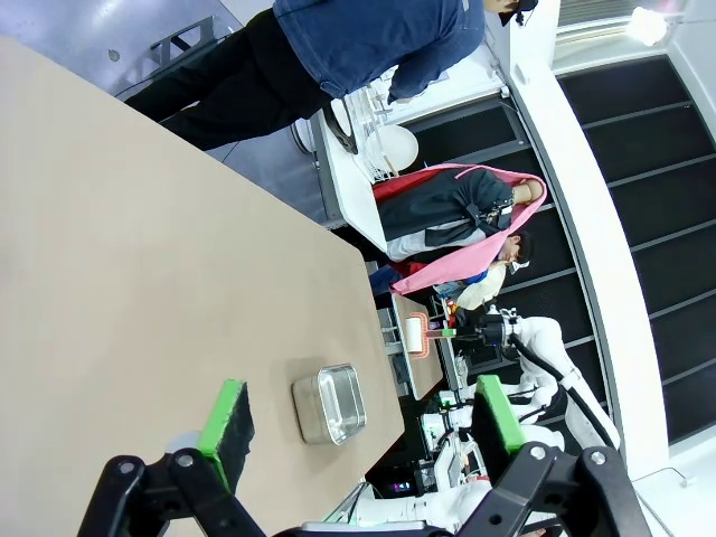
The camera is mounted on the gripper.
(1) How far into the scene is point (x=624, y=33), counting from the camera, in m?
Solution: 3.87 m
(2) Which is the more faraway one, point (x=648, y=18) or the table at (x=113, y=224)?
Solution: point (x=648, y=18)
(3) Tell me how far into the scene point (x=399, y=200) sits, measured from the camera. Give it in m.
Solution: 2.12 m
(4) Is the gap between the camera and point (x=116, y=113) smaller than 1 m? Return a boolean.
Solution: true
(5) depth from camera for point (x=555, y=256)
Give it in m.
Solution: 4.63 m
